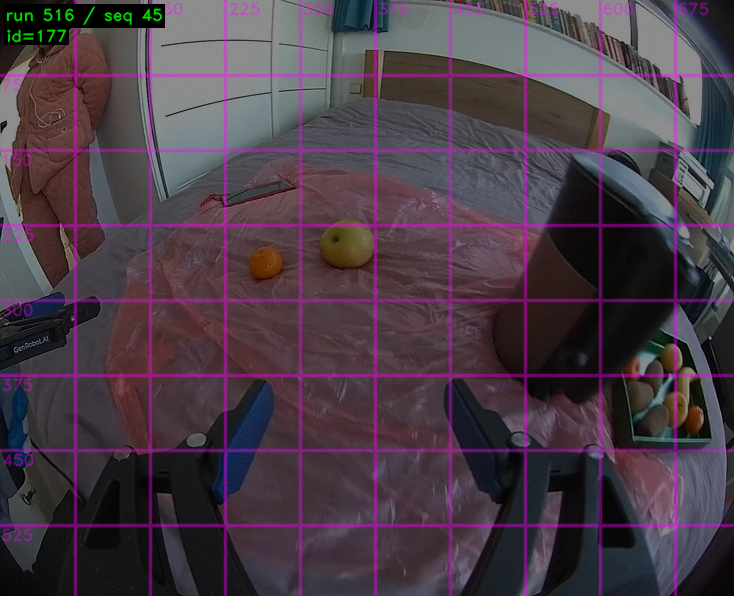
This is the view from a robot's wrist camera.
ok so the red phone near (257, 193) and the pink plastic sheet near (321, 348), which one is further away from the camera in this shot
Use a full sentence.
Of the pair the red phone near (257, 193) and the pink plastic sheet near (321, 348), the one farther out is the red phone.

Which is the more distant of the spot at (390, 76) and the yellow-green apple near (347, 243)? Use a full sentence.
Of the pair the spot at (390, 76) and the yellow-green apple near (347, 243), the one farther out is the spot at (390, 76).

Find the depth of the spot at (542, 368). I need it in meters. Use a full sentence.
The camera sees the spot at (542, 368) at a depth of 0.239 metres.

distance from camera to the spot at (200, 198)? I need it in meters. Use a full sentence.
The range from the camera to the spot at (200, 198) is 0.536 metres.

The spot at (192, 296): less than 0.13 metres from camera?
no

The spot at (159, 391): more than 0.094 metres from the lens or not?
yes

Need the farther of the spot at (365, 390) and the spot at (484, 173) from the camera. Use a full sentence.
For the spot at (365, 390) versus the spot at (484, 173), the deeper object is the spot at (484, 173).

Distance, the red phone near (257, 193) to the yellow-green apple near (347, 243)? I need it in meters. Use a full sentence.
distance from the red phone near (257, 193) to the yellow-green apple near (347, 243) is roughly 0.332 metres

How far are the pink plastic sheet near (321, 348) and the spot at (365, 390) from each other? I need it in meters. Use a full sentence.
Measured in 3D, the distance from the pink plastic sheet near (321, 348) to the spot at (365, 390) is 0.063 metres.

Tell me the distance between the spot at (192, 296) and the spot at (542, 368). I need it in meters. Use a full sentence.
Taking depth into account, the spot at (192, 296) and the spot at (542, 368) are 0.416 metres apart.

